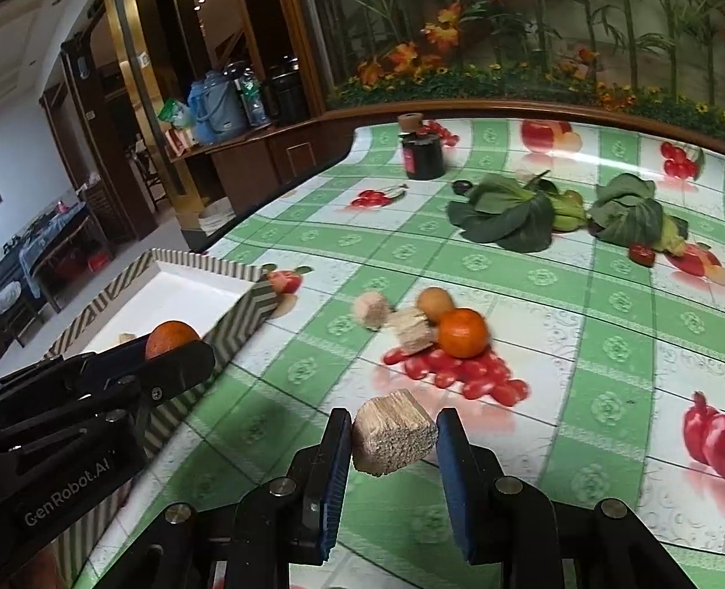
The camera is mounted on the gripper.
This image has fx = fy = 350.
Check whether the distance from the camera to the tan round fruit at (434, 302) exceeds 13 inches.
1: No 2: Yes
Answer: 1: No
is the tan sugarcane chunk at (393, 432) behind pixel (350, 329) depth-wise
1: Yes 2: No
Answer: 2: No
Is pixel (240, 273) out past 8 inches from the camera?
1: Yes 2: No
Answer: 1: Yes
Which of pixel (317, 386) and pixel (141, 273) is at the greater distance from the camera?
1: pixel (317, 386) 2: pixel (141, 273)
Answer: 2: pixel (141, 273)
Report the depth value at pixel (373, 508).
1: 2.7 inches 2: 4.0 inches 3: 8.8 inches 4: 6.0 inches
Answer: 4: 6.0 inches
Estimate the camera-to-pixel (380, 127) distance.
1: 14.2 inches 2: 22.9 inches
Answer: 2: 22.9 inches
